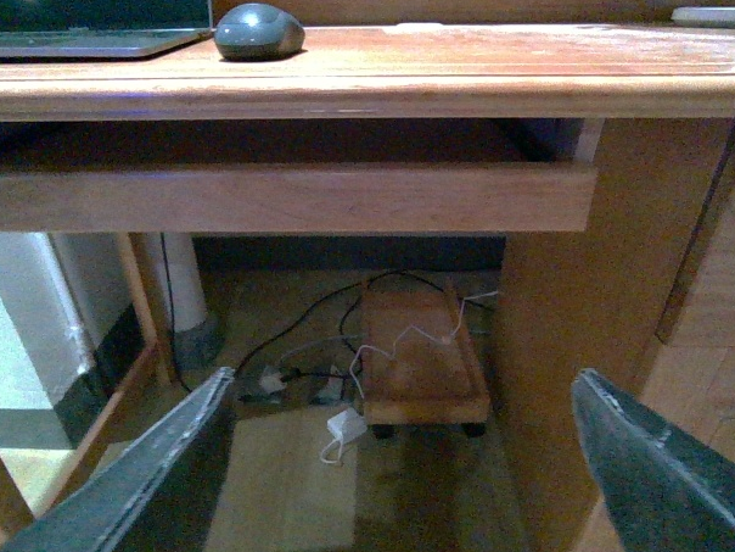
Q: The spot at (186, 402) further away than the spot at (348, 473)? Yes or no?
A: No.
Q: The spot at (438, 54) further away than the spot at (508, 429)? Yes or no?
A: No.
Q: the depth at the spot at (71, 325) (centimeters)?
A: Roughly 92 cm.
Q: Does the spot at (268, 530) fall at a range of less than 40 cm from the camera? Yes or no?
A: No.
